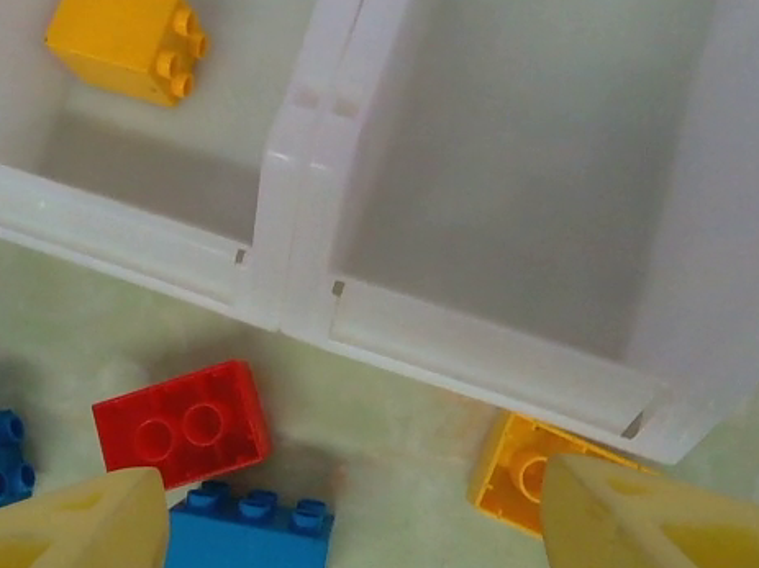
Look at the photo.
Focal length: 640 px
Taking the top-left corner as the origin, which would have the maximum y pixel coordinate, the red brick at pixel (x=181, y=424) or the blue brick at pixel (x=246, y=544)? the blue brick
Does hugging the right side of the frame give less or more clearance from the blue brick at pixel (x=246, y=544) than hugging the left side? more
